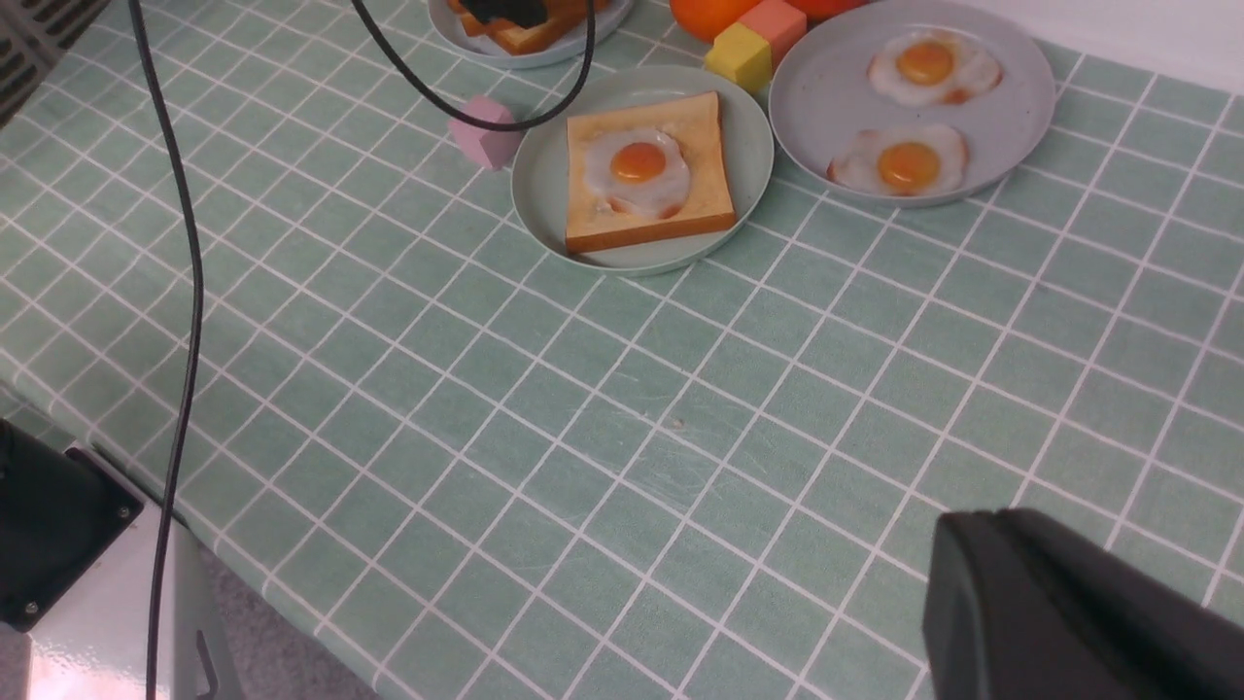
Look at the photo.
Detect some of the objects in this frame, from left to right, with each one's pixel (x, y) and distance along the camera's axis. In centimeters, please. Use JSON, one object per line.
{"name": "pink cube", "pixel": [491, 150], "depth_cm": 64.9}
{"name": "gray plate", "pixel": [538, 187], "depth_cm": 63.8}
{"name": "bread slice", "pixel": [592, 225], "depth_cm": 59.4}
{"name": "fried egg", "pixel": [641, 172], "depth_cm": 59.7}
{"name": "yellow cube", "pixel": [739, 54], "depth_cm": 62.7}
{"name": "gray plate", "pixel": [821, 95], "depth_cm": 63.5}
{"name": "fried egg", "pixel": [906, 160], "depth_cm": 58.1}
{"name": "fried egg", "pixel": [922, 68], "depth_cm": 61.9}

